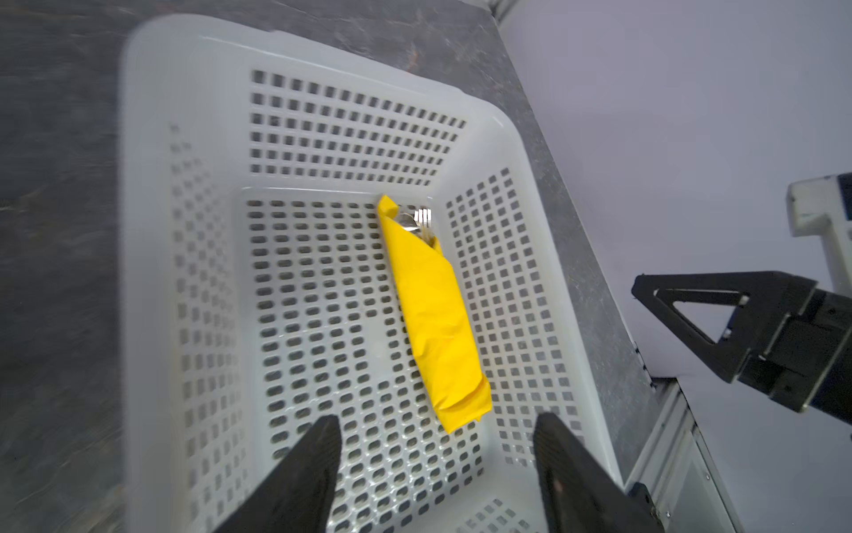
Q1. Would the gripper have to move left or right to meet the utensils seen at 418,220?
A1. left

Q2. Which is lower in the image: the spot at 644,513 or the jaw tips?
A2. The spot at 644,513.

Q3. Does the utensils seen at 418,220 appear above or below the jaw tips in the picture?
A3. Above.

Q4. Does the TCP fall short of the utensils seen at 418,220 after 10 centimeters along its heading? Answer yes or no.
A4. Yes.

